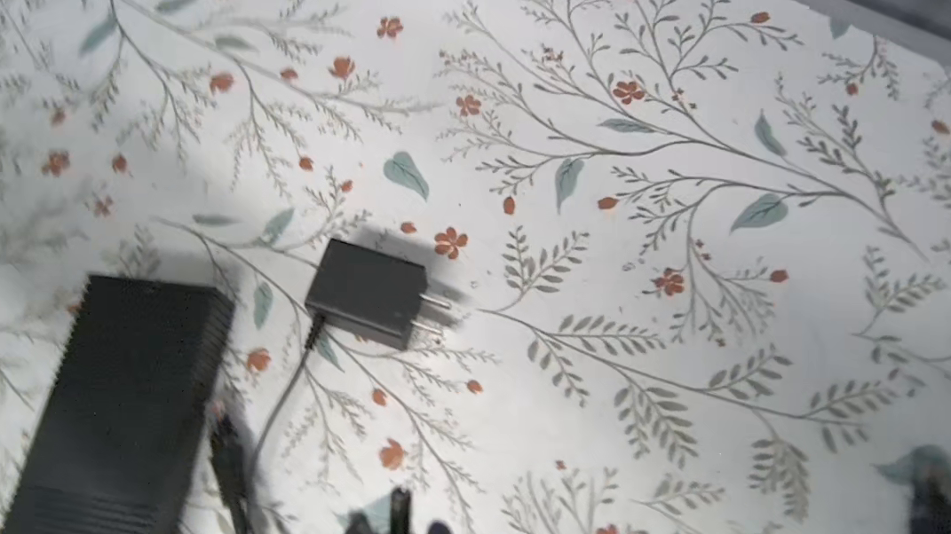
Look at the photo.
1. If they were exactly equal in size, which would fill less of the frame: the plug or the black power adapter?
the black power adapter
2. Were both items moved onto the same ray from the camera without changing their distances, which would be the occluded one, the black power adapter or the plug?
the black power adapter
